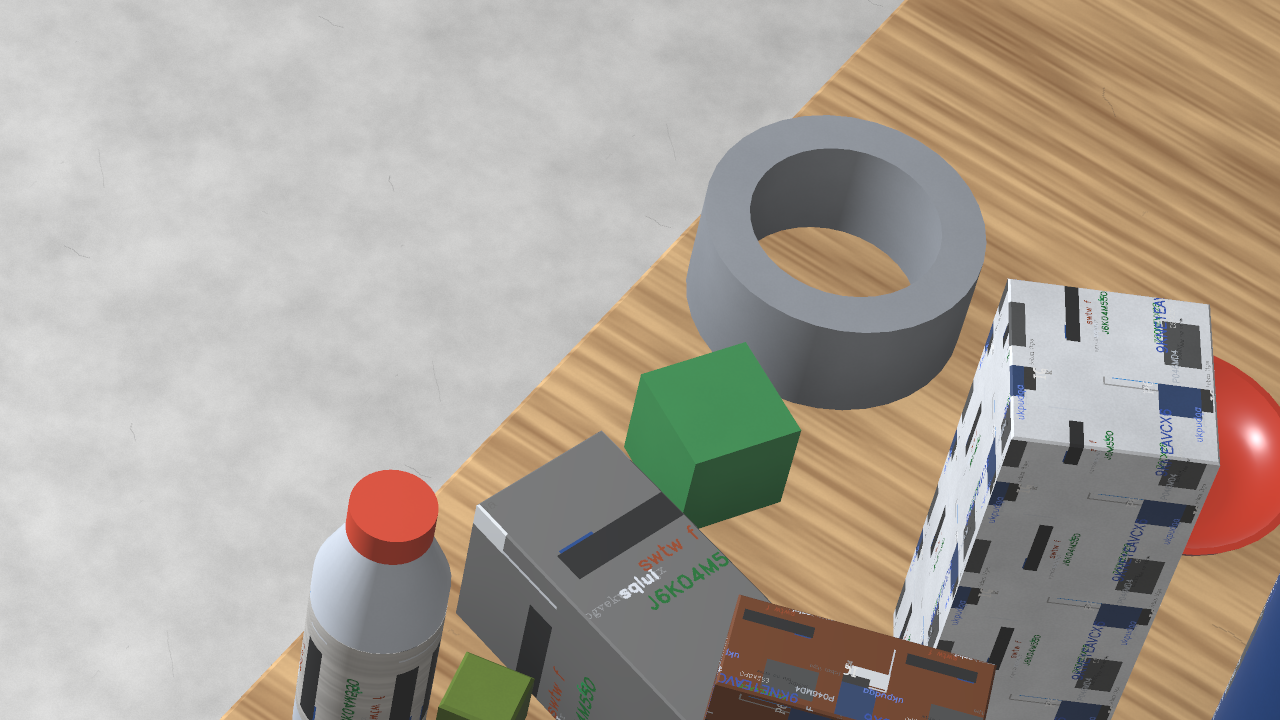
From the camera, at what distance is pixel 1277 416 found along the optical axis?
5.061ft

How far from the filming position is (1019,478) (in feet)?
4.265

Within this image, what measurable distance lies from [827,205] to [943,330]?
8.9 cm

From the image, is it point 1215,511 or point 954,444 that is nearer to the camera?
point 954,444

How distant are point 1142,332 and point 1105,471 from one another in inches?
2.14

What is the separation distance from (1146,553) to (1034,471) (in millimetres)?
59

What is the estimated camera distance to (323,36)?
2.735m

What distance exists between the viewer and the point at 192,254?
8.517ft

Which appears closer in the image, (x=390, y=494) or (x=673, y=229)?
(x=390, y=494)

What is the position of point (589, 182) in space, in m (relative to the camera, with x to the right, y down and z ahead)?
(-0.034, -0.121, 2.686)

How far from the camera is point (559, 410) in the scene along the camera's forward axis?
4.982 ft

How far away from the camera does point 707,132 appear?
2.731 m

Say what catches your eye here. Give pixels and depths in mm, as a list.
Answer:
- block (713,435): 1464 mm

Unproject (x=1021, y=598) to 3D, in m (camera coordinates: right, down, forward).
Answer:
(0.131, 0.082, 1.352)

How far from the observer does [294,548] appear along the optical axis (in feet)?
8.071

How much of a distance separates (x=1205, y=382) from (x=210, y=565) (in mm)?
1225

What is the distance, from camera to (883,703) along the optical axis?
124.9 centimetres
